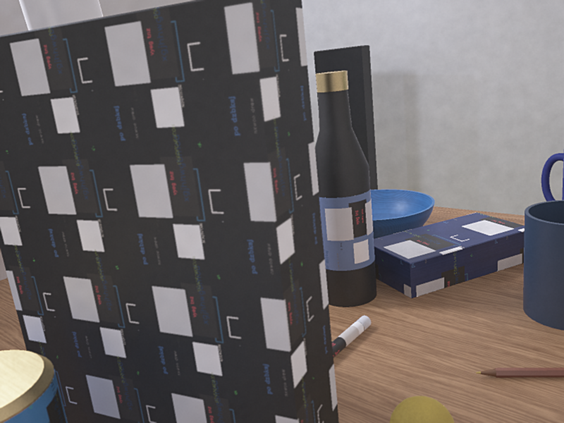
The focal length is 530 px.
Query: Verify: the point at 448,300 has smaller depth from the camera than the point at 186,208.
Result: no
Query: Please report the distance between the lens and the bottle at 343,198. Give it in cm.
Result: 51.0 cm from the camera.
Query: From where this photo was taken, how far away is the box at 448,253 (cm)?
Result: Estimated at 55.1 cm.
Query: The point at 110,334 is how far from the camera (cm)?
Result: Maybe 30.7 cm.
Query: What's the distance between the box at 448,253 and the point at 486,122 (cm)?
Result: It's about 227.7 cm.
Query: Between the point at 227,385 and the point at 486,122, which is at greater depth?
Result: The point at 486,122, by depth.
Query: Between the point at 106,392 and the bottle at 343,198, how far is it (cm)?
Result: 27.8 cm
